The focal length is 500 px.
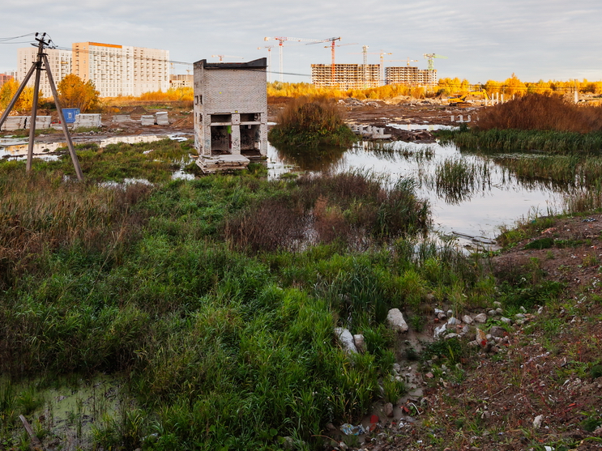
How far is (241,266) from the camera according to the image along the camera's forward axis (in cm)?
792

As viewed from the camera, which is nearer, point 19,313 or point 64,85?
point 19,313

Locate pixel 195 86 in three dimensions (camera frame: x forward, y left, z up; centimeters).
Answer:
(2325, 506, 668)

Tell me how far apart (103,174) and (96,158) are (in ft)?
14.3

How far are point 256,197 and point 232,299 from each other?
263 inches

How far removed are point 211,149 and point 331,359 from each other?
59.7ft

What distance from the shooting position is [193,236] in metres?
9.49

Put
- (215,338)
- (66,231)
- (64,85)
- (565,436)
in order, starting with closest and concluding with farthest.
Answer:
(565,436) → (215,338) → (66,231) → (64,85)

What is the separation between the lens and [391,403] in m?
5.03

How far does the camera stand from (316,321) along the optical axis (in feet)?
20.1

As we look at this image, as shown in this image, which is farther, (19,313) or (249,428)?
(19,313)

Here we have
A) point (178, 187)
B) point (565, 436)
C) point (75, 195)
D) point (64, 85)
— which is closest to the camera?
point (565, 436)

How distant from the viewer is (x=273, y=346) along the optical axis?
5613mm

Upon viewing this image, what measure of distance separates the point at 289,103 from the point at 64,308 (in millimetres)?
30914

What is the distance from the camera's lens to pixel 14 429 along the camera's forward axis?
4.38 metres

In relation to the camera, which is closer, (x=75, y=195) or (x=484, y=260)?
(x=484, y=260)

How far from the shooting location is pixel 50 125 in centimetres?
4038

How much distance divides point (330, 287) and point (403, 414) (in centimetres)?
238

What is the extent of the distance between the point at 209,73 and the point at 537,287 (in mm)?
17628

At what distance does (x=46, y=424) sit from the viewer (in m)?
4.52

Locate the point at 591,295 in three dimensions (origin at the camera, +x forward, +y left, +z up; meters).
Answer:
(6.34, -3.44, -0.81)

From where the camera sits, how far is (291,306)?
21.4 feet

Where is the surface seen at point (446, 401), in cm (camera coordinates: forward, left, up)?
(478, -130, -157)
